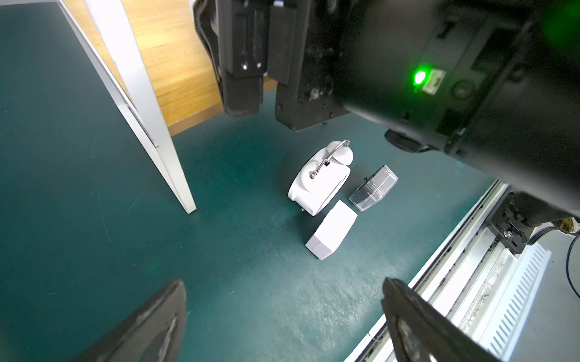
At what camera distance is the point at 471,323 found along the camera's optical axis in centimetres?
30.1

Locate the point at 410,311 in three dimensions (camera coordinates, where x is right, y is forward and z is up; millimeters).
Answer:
(47, 77, -48)

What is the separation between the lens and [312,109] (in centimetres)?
9.4

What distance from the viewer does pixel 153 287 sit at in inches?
9.09

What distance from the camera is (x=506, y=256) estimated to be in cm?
36.4

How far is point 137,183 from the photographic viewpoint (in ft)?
0.886

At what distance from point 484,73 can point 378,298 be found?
303 millimetres

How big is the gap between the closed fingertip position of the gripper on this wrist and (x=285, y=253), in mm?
192

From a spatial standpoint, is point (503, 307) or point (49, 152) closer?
point (49, 152)

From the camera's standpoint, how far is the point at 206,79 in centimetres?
16.7

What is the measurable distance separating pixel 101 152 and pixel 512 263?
0.682m

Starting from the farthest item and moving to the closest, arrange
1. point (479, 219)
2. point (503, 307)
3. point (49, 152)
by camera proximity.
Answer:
point (479, 219)
point (503, 307)
point (49, 152)

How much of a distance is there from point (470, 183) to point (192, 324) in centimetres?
54.8

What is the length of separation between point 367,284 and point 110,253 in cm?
33.0

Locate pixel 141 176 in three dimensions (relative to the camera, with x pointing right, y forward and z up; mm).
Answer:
(-197, 274, 0)

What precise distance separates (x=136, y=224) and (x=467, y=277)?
1.642ft

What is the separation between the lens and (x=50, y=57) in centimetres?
30.9

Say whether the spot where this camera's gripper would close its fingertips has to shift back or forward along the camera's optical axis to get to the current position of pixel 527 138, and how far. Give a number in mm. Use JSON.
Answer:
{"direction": "back", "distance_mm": 36}

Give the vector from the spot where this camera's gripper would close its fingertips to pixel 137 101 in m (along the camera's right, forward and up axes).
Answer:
(-0.080, 0.012, 0.088)

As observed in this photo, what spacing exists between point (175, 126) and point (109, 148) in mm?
209

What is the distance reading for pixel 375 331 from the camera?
0.270 meters

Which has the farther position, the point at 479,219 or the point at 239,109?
the point at 479,219

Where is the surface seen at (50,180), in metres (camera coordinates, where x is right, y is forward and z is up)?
(-0.289, 0.247, -0.004)

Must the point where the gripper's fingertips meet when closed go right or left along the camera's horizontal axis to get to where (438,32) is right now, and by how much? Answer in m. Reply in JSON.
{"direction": "right", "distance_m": 0.050}

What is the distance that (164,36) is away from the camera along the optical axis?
0.175 meters

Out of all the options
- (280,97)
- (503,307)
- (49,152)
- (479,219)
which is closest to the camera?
(280,97)

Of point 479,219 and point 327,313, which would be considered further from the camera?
point 479,219
